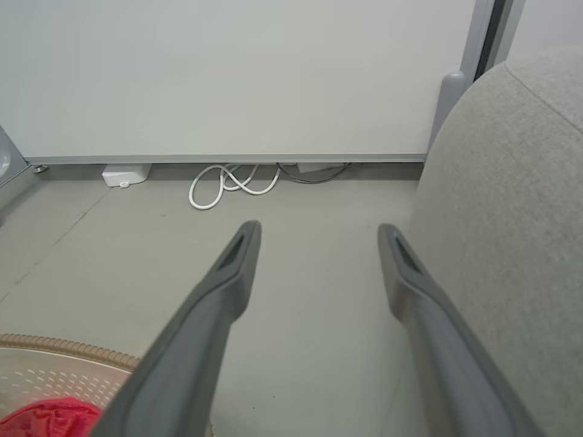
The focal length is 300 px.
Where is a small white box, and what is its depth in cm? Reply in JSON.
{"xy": [126, 175], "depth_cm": 70.0}
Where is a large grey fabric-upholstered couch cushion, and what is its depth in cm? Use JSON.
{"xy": [572, 243], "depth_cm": 12.2}
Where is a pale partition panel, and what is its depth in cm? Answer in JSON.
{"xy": [209, 73], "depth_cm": 52.8}
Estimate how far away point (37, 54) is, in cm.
51.6
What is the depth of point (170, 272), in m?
0.512
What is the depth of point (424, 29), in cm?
46.4
